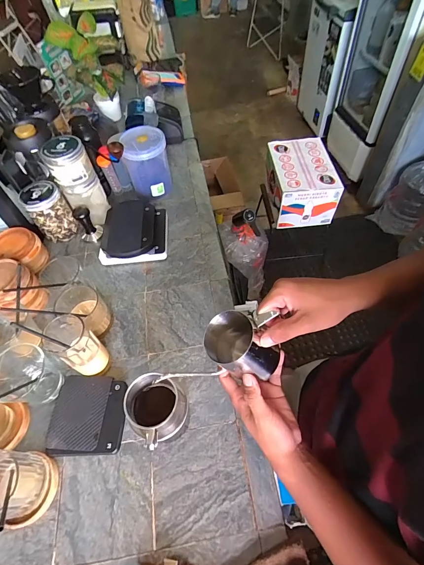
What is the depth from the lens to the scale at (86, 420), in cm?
53.1
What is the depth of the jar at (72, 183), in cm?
74.7
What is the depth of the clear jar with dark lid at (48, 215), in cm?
75.8
